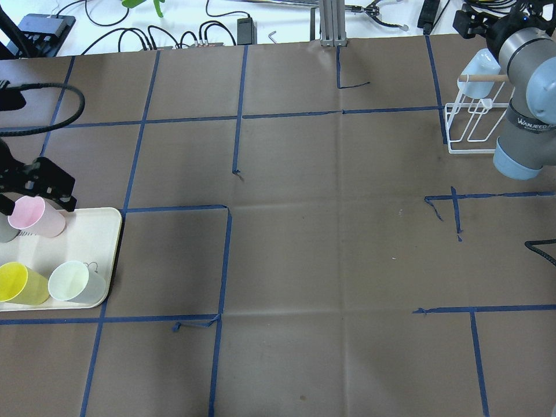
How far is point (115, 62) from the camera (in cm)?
109.5
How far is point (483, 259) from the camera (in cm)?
81.8
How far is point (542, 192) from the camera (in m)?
0.868
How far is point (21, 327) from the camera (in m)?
0.808
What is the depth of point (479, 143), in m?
0.927
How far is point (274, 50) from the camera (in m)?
1.083
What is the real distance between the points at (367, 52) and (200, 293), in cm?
71.9
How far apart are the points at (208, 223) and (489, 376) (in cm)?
63.3
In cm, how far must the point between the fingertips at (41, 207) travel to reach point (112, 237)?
30.4
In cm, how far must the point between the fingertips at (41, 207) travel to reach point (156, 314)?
31.3
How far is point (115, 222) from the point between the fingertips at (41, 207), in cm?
31.4
